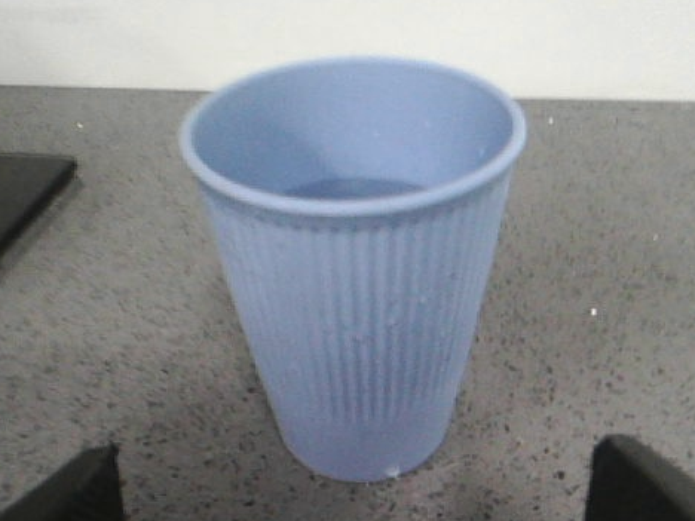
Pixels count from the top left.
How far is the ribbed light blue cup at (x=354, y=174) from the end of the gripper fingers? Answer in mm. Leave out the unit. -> 116
